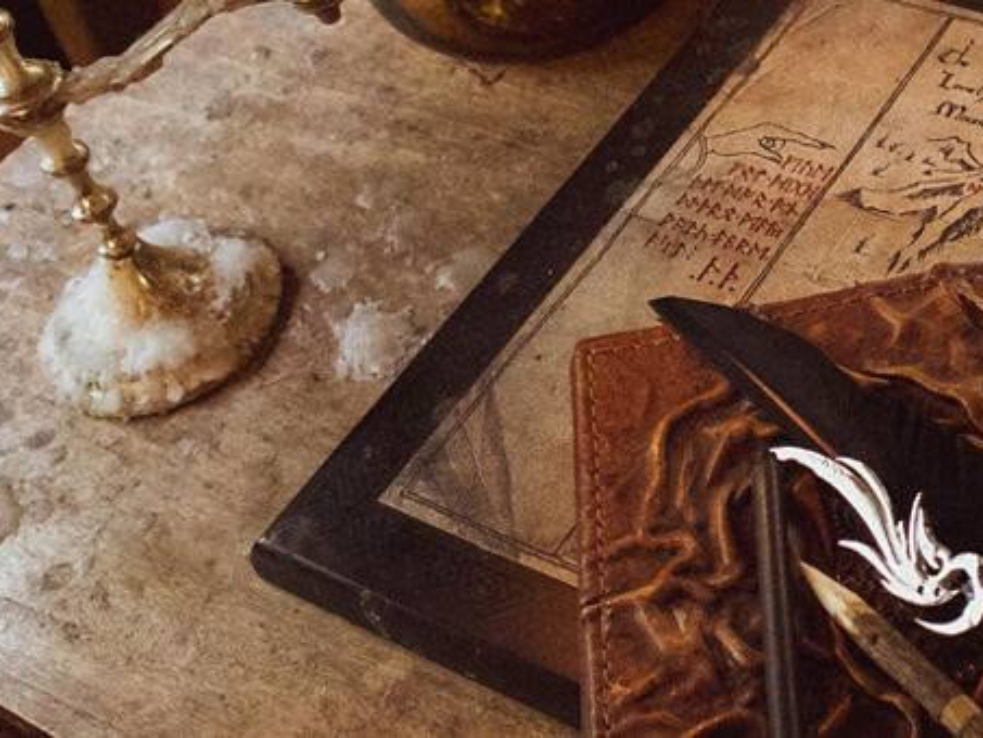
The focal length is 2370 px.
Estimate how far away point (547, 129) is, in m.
0.791
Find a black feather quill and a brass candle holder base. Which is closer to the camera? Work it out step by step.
Black feather quill: at (851, 420), depth ≈ 60.0 cm
Brass candle holder base: at (161, 324), depth ≈ 73.0 cm
Comparison: 60.0 < 73.0
Closer: black feather quill
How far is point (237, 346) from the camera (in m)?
0.734
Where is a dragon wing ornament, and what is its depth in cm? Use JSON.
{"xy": [905, 545], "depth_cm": 58.0}
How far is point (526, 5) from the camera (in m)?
0.779
